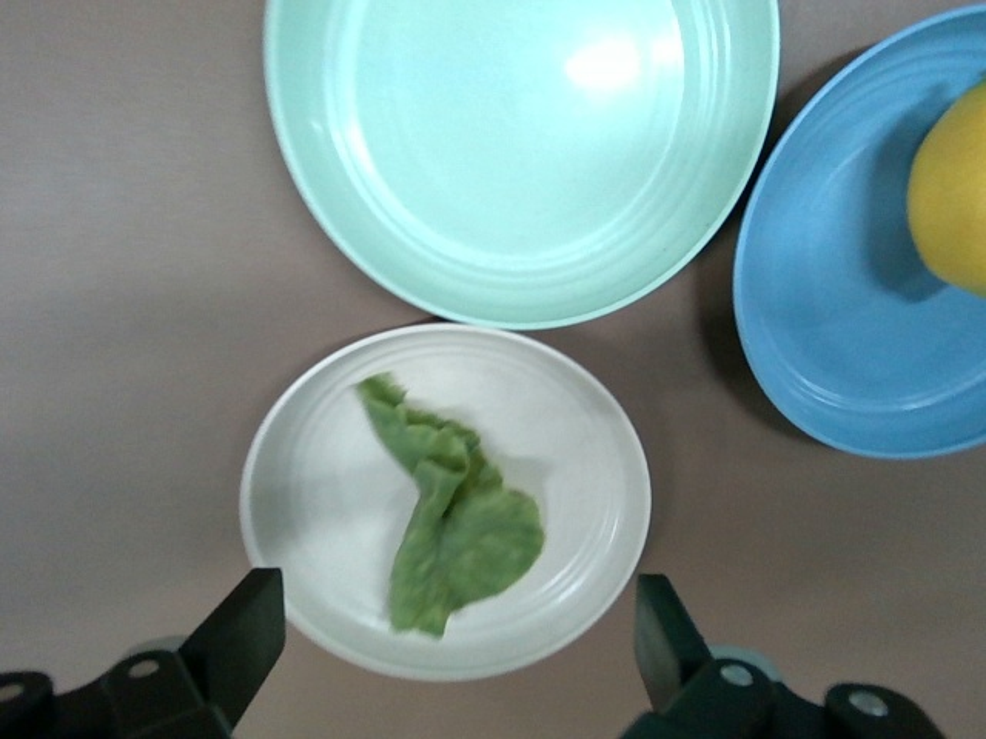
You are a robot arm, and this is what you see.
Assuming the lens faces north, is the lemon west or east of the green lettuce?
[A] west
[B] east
[B] east
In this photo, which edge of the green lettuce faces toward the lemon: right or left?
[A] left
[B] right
[B] right
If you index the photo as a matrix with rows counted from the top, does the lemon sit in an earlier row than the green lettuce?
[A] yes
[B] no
[A] yes
